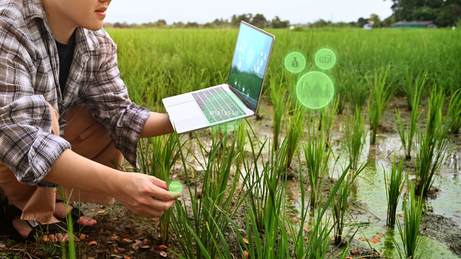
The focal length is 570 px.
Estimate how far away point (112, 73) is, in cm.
171.8
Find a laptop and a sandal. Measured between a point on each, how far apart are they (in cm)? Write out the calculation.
Laptop: at (228, 92), depth ≈ 174.7 cm
Sandal: at (76, 218), depth ≈ 166.9 cm
Difference in the image plane ≈ 58.2 cm
Depth difference = 174.7 - 166.9 = 7.8 cm
Total distance = √(difference in the image plane² + depth difference²) = √(58.2² + 7.8²) = 58.7 cm
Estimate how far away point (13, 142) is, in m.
1.315
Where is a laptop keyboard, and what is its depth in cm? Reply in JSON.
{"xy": [217, 104], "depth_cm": 166.0}
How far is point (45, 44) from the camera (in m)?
1.483
